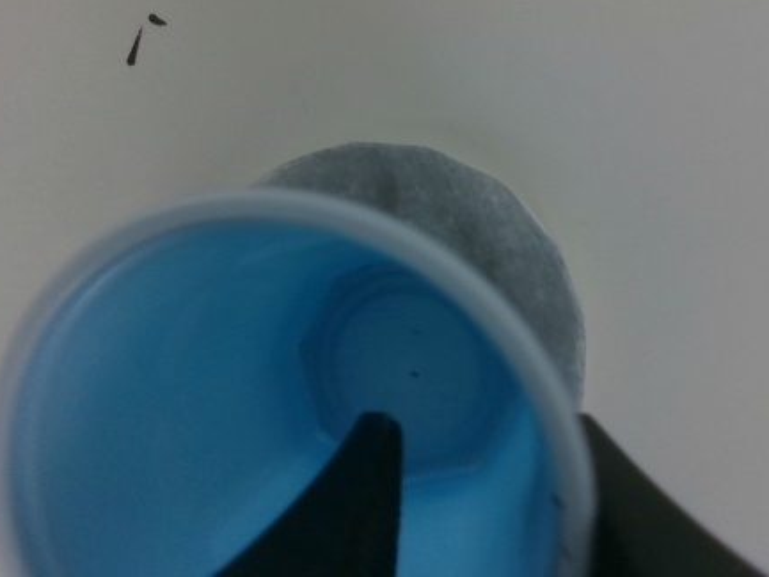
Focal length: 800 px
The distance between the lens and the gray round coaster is 0.165 m.
